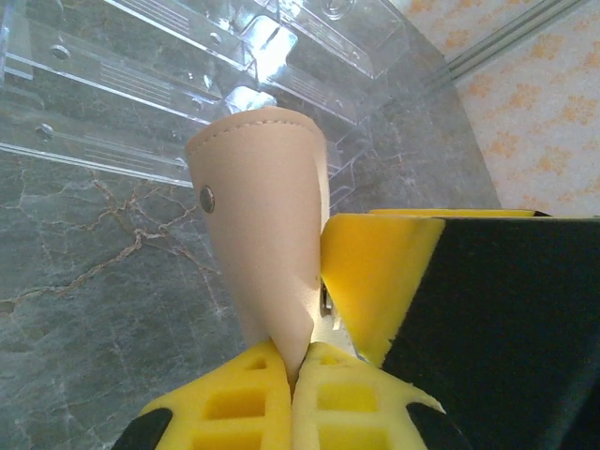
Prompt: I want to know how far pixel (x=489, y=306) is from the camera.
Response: 0.066 m

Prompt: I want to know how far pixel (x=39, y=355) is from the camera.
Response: 0.128 m

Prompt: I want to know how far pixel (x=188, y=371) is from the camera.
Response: 0.163 m

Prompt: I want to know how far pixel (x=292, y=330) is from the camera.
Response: 0.083 m

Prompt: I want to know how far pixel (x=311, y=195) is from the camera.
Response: 0.089 m

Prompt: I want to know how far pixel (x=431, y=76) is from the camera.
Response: 0.635 m

